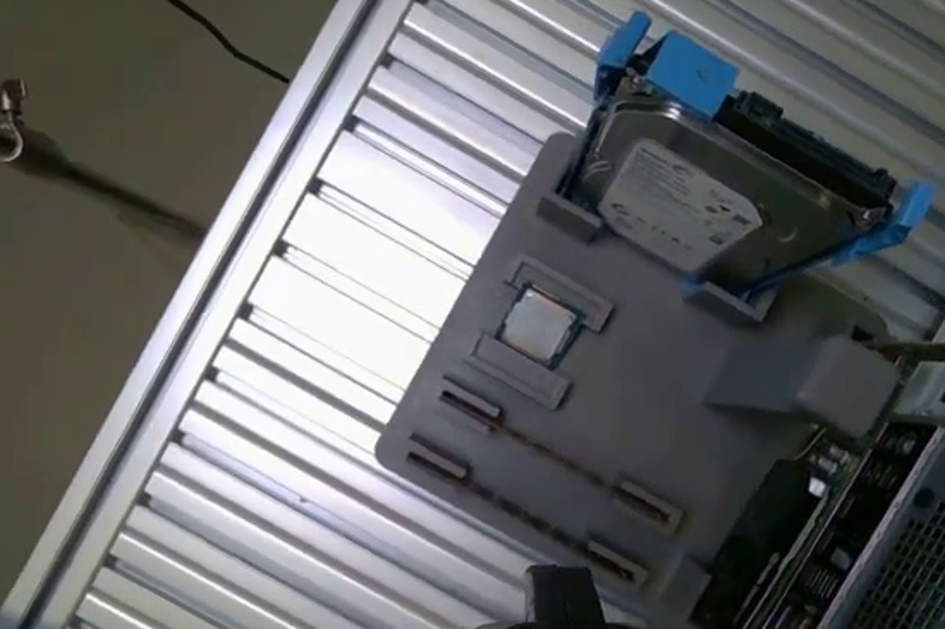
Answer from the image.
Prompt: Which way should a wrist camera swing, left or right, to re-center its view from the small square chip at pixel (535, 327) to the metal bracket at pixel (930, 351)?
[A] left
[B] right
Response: [B] right

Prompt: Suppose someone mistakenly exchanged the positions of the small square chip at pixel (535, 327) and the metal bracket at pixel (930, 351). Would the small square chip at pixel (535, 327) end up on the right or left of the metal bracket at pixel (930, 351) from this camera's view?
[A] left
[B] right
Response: [B] right

